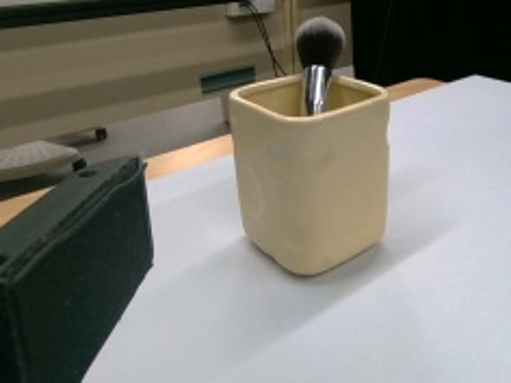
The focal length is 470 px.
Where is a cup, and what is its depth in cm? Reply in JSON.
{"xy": [310, 159], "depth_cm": 25.7}
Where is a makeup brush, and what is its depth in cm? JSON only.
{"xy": [321, 35], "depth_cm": 31.3}
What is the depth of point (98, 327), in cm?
7.3
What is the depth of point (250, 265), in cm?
31.3
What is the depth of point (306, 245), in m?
0.280
